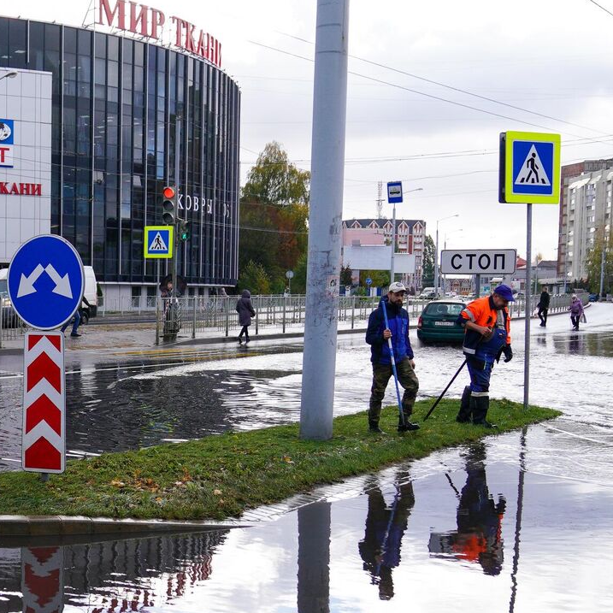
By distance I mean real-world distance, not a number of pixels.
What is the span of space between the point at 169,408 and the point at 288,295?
3038 cm

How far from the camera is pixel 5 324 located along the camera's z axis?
32034 mm

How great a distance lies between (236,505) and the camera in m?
8.85

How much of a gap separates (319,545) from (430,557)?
2.59ft

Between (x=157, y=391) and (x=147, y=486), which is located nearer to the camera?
(x=147, y=486)

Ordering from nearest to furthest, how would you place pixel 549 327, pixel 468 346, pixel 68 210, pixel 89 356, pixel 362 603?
pixel 362 603 < pixel 468 346 < pixel 89 356 < pixel 549 327 < pixel 68 210

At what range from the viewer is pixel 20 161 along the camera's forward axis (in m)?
62.3

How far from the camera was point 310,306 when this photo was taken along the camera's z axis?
460 inches

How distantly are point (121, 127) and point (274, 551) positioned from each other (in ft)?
217

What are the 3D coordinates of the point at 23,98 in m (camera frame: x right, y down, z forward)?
(-15.74, -11.52, 63.01)

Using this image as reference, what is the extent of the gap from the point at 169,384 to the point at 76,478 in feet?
35.3

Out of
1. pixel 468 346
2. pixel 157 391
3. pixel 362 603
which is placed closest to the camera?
pixel 362 603

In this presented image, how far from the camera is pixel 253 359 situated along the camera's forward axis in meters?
27.7

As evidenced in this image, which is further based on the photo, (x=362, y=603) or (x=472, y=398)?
(x=472, y=398)

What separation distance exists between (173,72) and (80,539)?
70299 mm

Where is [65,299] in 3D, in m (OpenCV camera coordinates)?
(-1.86, -0.05, 8.67)

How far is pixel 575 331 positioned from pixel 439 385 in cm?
2941

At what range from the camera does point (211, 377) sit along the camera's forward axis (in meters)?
21.7

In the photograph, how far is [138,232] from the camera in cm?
7152

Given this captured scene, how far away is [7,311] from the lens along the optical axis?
3161 cm

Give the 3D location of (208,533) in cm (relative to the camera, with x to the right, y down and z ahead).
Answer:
(-72, 166, 818)

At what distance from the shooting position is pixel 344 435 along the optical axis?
1258 cm

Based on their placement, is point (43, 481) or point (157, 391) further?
point (157, 391)
